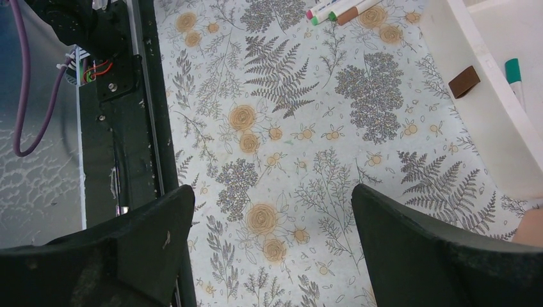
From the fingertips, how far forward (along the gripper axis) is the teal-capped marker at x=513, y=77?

193 mm

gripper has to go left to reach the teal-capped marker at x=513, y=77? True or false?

false

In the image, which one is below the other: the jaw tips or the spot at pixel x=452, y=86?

the jaw tips

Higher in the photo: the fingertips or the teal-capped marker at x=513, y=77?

the teal-capped marker at x=513, y=77

